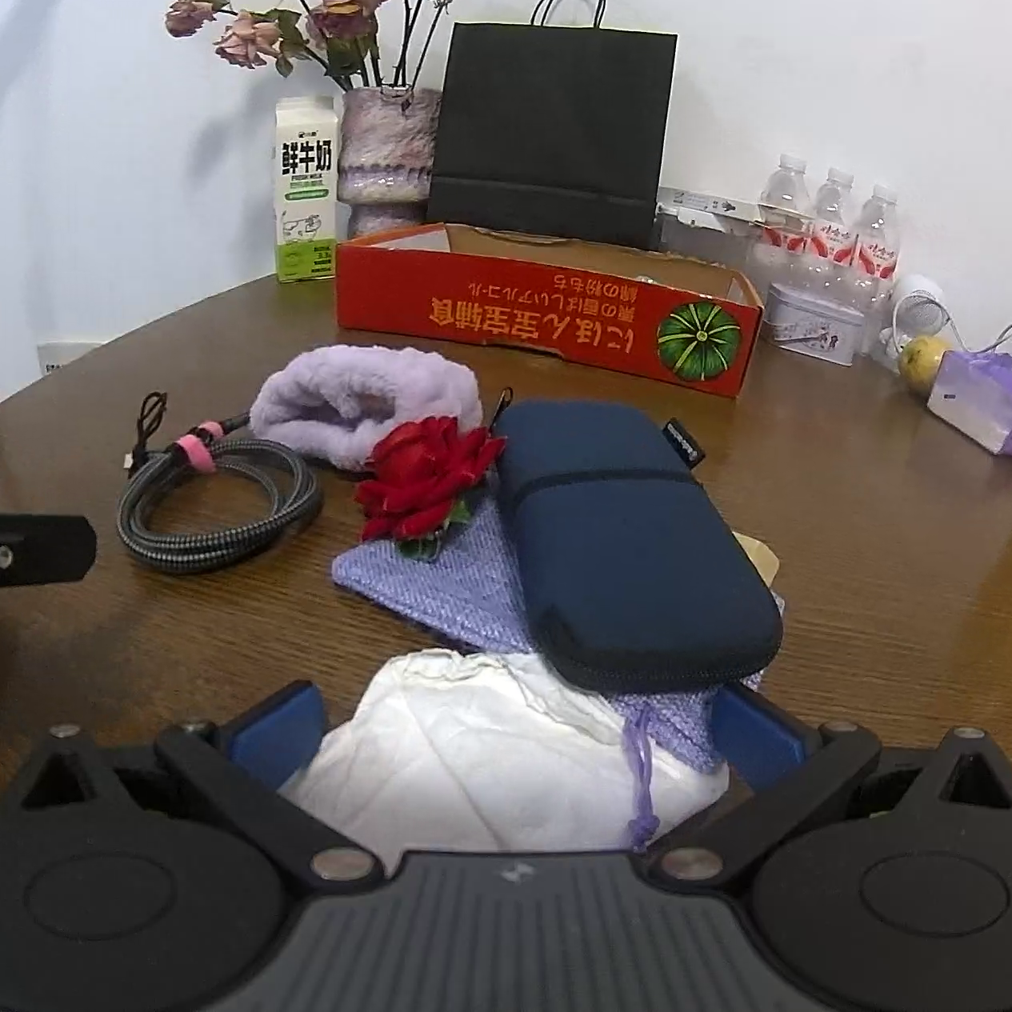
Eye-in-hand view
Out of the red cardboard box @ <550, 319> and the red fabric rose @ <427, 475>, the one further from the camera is the red cardboard box.
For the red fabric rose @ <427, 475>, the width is 4.1cm.
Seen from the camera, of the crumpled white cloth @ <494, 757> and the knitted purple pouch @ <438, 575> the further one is the knitted purple pouch.
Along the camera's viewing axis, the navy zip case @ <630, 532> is 16.6cm out.
